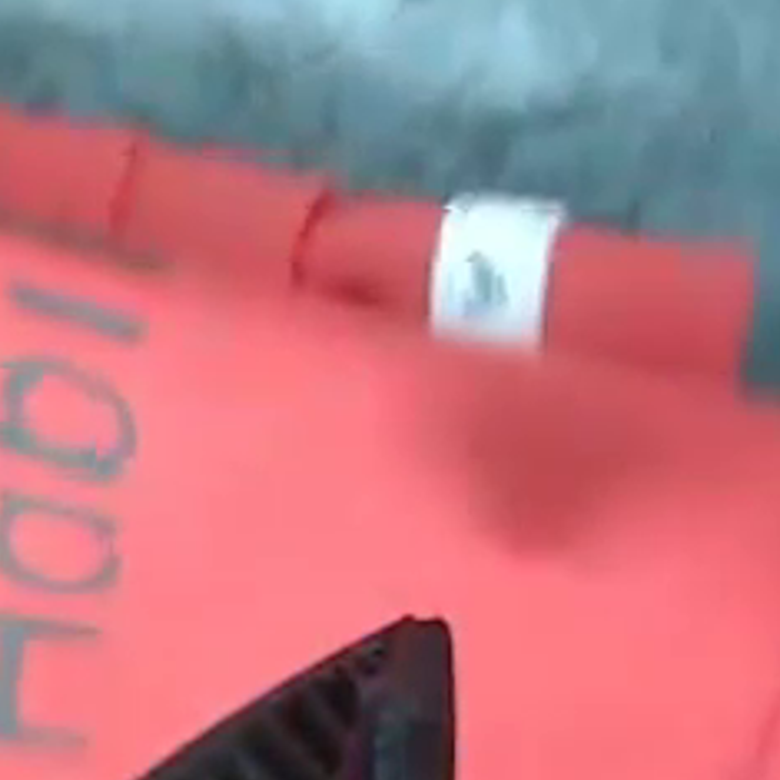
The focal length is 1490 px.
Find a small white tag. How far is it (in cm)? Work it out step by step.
Location: (492, 267)
Opposite edges: (484, 339), (504, 198)
Apparent size = sqrt((504 - 484)^2 + (339 - 198)^2) = 142 px
Physical size: about 1.3 cm
Depth = focal length * physical size / apparent size = 1490 * 1.3 / 142 = 13.6 cm
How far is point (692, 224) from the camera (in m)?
0.147
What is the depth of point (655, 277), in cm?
13.5
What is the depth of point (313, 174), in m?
0.145
